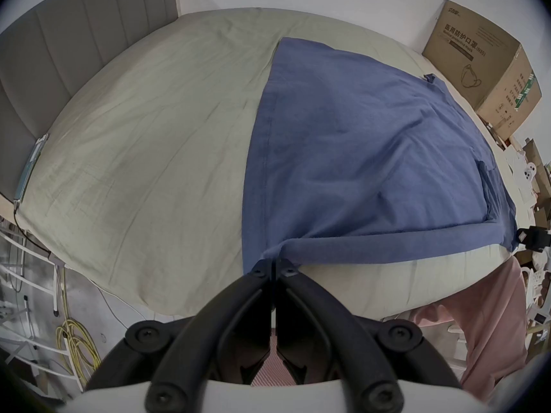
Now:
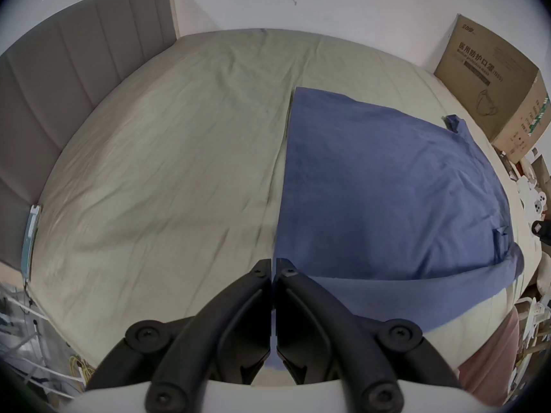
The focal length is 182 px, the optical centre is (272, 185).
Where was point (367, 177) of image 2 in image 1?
[339, 85]
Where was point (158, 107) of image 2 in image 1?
[167, 52]
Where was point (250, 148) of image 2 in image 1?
[242, 65]
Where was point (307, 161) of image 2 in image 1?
[287, 72]
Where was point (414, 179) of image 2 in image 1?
[385, 97]
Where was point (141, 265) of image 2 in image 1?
[139, 134]
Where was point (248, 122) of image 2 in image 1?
[242, 54]
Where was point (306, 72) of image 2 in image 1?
[293, 32]
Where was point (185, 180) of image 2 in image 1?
[188, 83]
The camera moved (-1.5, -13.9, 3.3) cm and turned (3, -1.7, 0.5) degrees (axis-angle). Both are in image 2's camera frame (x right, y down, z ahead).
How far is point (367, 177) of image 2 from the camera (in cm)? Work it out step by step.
In image 1: (339, 85)
Lens distortion: too large to triangulate
Estimated depth ≈ 22.8 cm
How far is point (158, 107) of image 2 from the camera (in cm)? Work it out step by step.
In image 1: (167, 52)
Lens distortion: too large to triangulate
Estimated depth ≈ 29.7 cm
